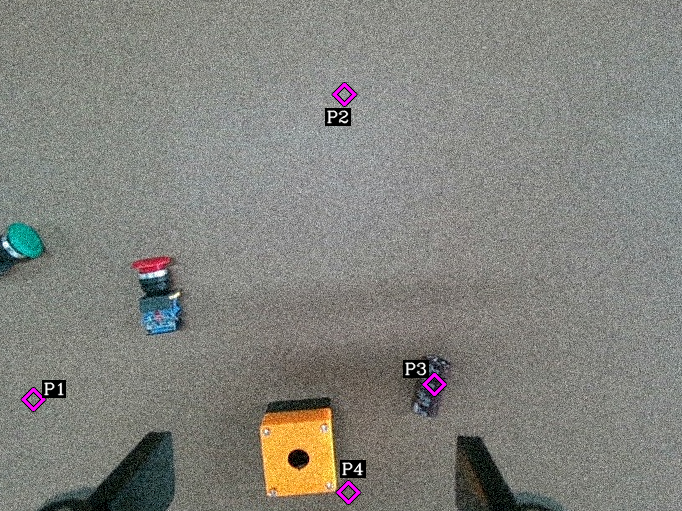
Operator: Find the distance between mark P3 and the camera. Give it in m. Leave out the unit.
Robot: 0.515
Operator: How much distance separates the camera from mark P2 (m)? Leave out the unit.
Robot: 0.510
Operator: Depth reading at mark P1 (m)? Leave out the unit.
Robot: 0.536
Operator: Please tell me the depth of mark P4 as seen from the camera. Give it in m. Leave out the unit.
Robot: 0.554
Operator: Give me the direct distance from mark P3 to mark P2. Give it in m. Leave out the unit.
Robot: 0.323
